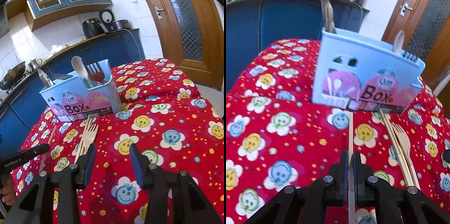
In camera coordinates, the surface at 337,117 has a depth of 19.0 cm.
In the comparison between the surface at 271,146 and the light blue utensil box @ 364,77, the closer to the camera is the surface at 271,146.
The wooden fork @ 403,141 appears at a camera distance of 17.5 cm.
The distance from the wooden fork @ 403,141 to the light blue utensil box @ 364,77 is 11.4 cm.
